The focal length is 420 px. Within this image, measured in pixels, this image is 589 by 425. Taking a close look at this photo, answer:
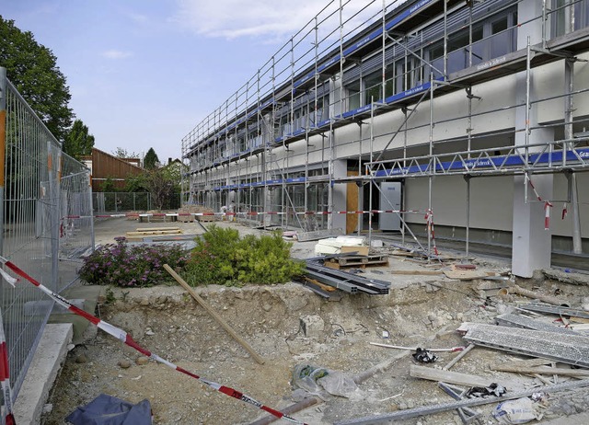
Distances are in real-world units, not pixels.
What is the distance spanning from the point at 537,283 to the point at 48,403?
851cm

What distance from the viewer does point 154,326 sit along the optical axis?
6.36 metres

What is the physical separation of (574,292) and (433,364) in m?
4.23

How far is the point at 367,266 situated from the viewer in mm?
9266

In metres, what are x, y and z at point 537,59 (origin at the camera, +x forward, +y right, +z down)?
(7.98, 4.62, -2.92)

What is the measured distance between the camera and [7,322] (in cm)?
284

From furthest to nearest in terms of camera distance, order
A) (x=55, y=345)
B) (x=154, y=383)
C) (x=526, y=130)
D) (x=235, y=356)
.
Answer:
(x=526, y=130)
(x=235, y=356)
(x=154, y=383)
(x=55, y=345)

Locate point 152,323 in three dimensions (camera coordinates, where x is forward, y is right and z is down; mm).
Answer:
(6383, -2169, 1691)

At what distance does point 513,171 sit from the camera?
7820 mm

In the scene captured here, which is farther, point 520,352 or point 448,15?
point 448,15

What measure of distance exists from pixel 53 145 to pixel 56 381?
2.83m

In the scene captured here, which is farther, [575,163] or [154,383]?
[575,163]

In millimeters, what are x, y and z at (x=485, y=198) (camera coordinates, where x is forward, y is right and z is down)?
(12742, 5815, -434)

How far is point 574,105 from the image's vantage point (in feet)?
25.5

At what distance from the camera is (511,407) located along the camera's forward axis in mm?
4117

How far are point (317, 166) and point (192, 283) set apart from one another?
11.0 meters

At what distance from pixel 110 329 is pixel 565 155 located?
7.39m

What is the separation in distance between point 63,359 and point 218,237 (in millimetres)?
3941

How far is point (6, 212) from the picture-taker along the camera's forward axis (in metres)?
2.76

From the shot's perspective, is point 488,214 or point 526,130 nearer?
point 526,130

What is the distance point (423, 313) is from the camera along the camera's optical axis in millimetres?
7414

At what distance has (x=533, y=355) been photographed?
5.27m

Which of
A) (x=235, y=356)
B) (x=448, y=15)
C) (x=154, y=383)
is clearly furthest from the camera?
(x=448, y=15)
